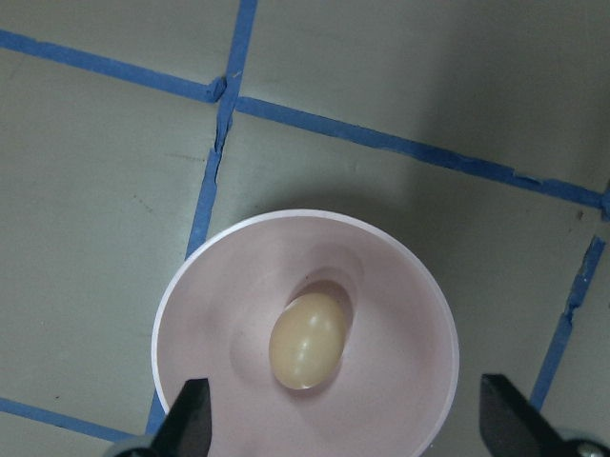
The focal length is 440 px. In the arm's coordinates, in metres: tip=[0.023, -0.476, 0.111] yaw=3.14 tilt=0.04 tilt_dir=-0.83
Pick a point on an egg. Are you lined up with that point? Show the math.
Egg: pixel (308, 333)
Going straight down, the gripper lands at: (334, 318)
Error right in the image ≈ -0.015 m
Error up in the image ≈ -0.007 m
Image right, in the arm's axes = (cos(yaw), sin(yaw)) = (cos(3.14), sin(3.14)) = (-1.000, 0.002)
Image up, in the arm's axes = (-sin(yaw), cos(yaw)) = (-0.002, -1.000)
Move = error right * image right + error up * image up = -0.015 * (-1.000, 0.002) + (-0.007) * (-0.002, -1.000) = (0.015, 0.007) m
New position = tip + move = (0.023, -0.476) + (0.015, 0.007) = (0.038, -0.469) m
Length of the move = sqrt(0.015^2 + 0.007^2) = 0.017 m
Lined up (within 0.02 m)? 0.017 < 0.02, so yes
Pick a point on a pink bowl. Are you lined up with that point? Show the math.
Pink bowl: pixel (384, 404)
Going straight down, the gripper lands at: (334, 318)
Error right in the image ≈ 0.027 m
Error up in the image ≈ -0.050 m
Image right, in the arm's axes = (cos(yaw), sin(yaw)) = (cos(3.14), sin(3.14)) = (-1.000, 0.002)
Image up, in the arm's axes = (-sin(yaw), cos(yaw)) = (-0.002, -1.000)
Move = error right * image right + error up * image up = 0.027 * (-1.000, 0.002) + (-0.050) * (-0.002, -1.000) = (-0.027, 0.050) m
New position = tip + move = (0.023, -0.476) + (-0.027, 0.050) = (-0.004, -0.426) m
Length of the move = sqrt((-0.027)^2 + 0.050^2) = 0.057 m
Lined up (within 0.02 m)? 0.057 >= 0.02, so no
